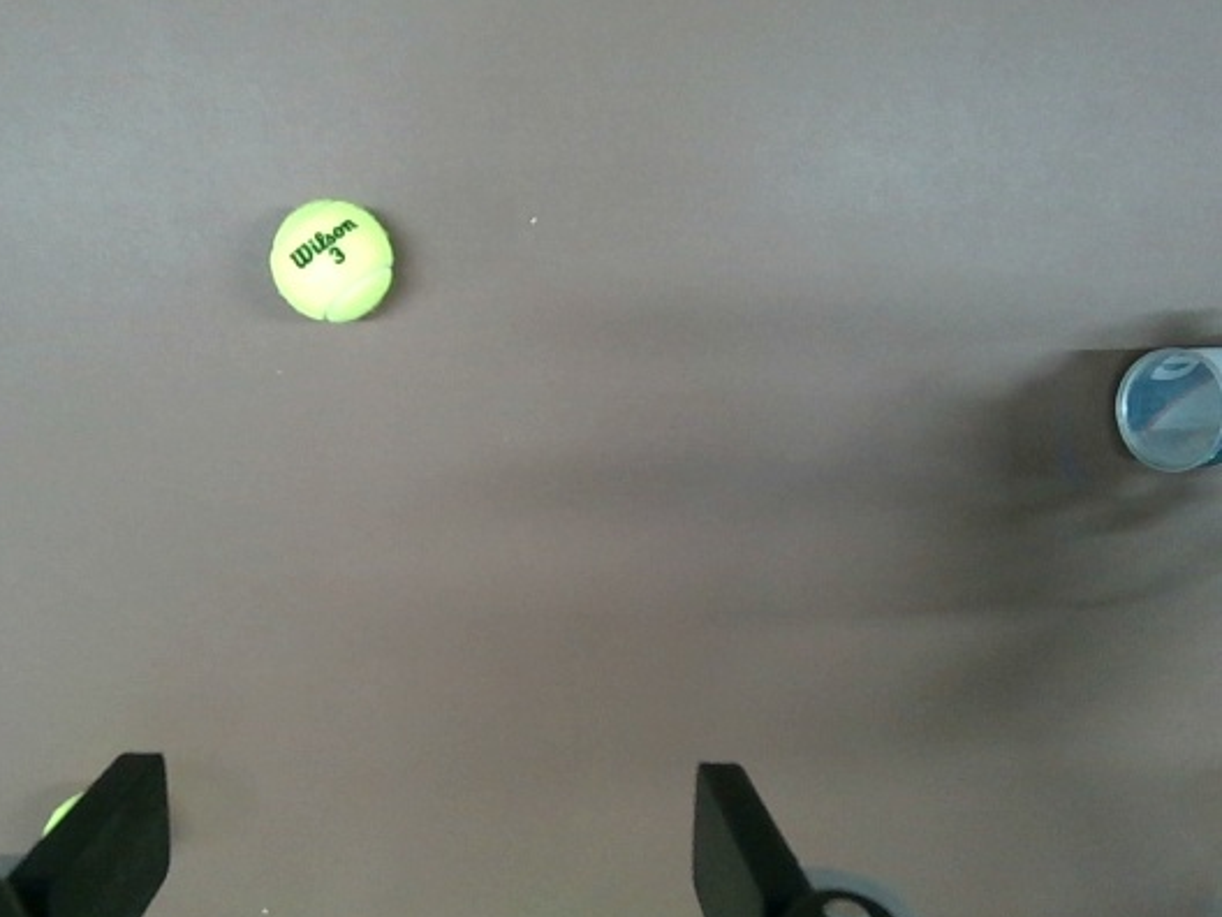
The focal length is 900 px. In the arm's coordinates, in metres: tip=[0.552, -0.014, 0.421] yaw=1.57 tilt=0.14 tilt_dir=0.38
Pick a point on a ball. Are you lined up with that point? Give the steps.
Ball: at (329, 253)
Spot straight below the gripper: (438, 429)
Offset right in the picture ≈ -0.056 m
Offset up in the picture ≈ 0.110 m
Picture right, in the arm's axes = (cos(yaw), sin(yaw)) = (cos(1.57), sin(1.57)) = (0.001, 1.000)
Picture up, in the arm's axes = (-sin(yaw), cos(yaw)) = (-1.000, 0.001)
Move = offset right * picture right + offset up * picture up = -0.056 * (0.001, 1.000) + 0.110 * (-1.000, 0.001) = (-0.110, -0.056) m
Goal = tip + move = (0.552, -0.014) + (-0.110, -0.056) = (0.442, -0.070) m
Length of the move = sqrt((-0.110)^2 + (-0.056)^2) = 0.123 m
Lined up (within 0.02 m)? 0.123 >= 0.02, so no
